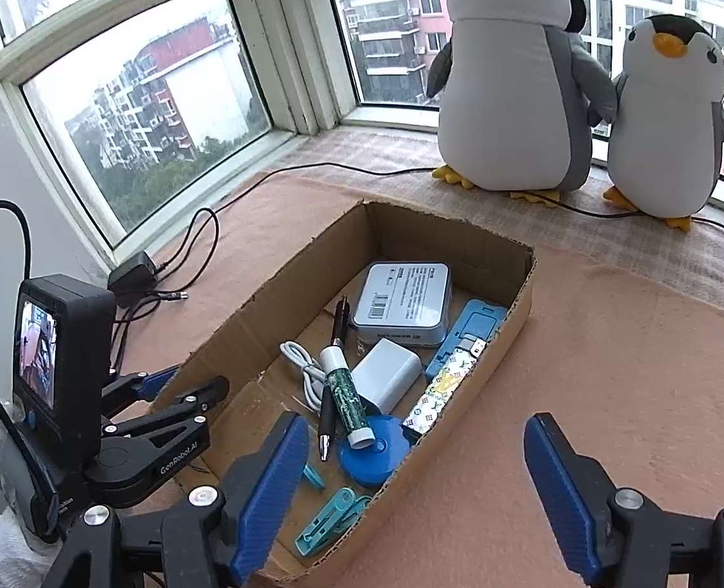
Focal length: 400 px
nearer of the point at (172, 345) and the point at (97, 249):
The point at (172, 345).
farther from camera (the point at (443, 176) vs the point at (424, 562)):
The point at (443, 176).
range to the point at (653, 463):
18.5cm.
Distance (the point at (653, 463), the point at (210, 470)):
31.6cm.
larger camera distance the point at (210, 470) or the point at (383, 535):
The point at (210, 470).
